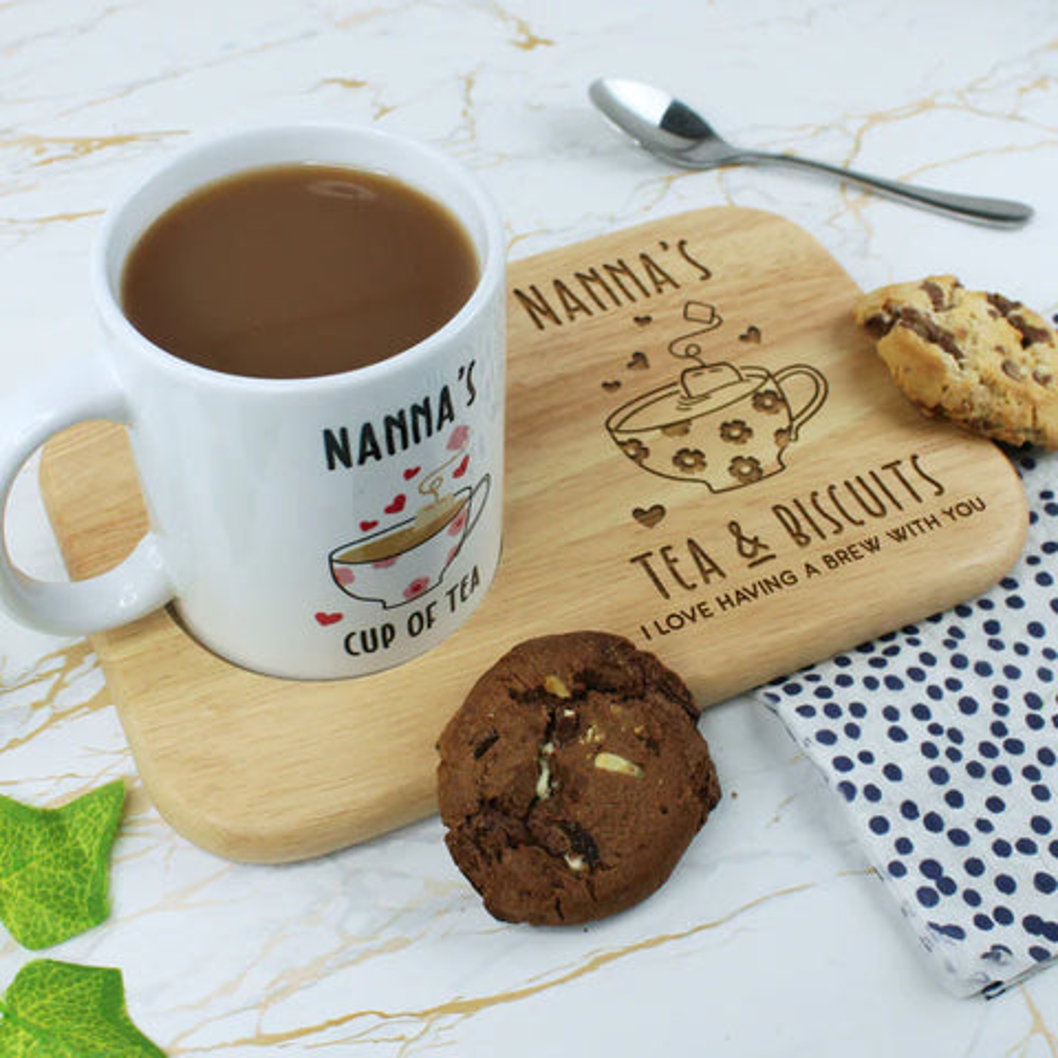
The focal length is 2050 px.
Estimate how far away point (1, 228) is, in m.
0.570
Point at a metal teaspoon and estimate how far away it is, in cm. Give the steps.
Pixel: (713, 153)
Endpoints: (589, 95), (1021, 223)
Span in the image = √((1021 − 589)² + (223 − 95)²) = 451 px
True span ≈ 13.2 cm
Depth = focal length × true span / span in the image = 2050 × 13.2 / 451 = 60.0 cm
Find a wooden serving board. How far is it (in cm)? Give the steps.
Pixel: (591, 527)
Endpoints: (128, 732), (895, 395)
Span in the image = √((895 − 128)² + (732 − 395)²) = 838 px
True span ≈ 19.3 cm
Depth = focal length × true span / span in the image = 2050 × 19.3 / 838 = 47.2 cm
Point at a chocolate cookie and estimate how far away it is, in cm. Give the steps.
Pixel: (574, 779)
Endpoints: (512, 920), (631, 644)
Span in the image = √((631 − 512)² + (920 − 644)²) = 301 px
True span ≈ 6.1 cm
Depth = focal length × true span / span in the image = 2050 × 6.1 / 301 = 41.5 cm
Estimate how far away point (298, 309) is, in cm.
40.9
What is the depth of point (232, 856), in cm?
42.6
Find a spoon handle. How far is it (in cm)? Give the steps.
Pixel: (909, 190)
Endpoints: (739, 153), (1028, 219)
Span in the image = √((1028 − 739)² + (219 − 153)²) = 296 px
True span ≈ 8.3 cm
Depth = focal length × true span / span in the image = 2050 × 8.3 / 296 = 57.5 cm
